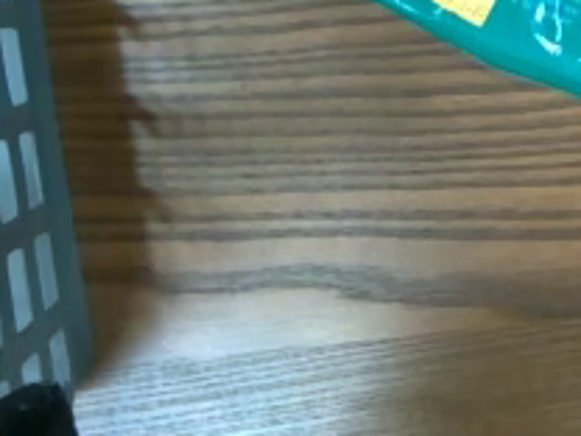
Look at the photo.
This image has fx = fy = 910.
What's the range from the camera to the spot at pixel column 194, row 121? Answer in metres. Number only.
0.381
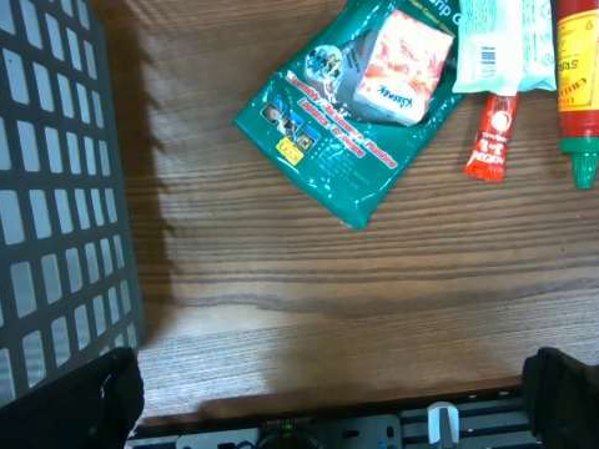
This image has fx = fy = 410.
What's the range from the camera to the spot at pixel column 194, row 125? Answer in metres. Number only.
0.363
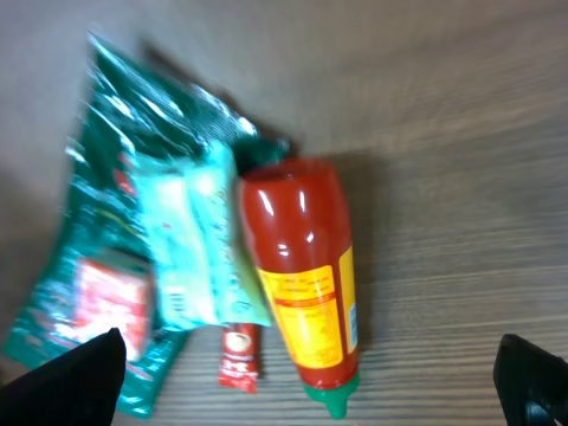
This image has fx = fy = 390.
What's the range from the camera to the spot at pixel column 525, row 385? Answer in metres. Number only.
0.078
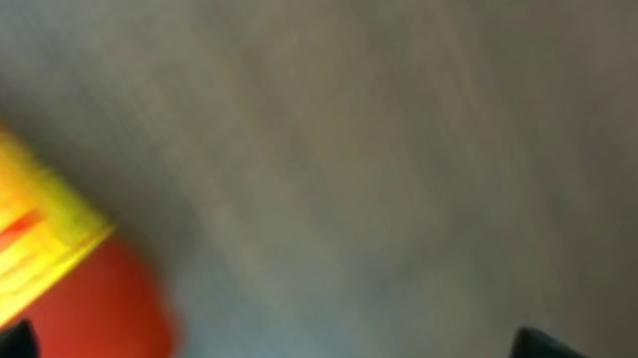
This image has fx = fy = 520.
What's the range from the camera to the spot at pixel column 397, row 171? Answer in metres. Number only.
0.248
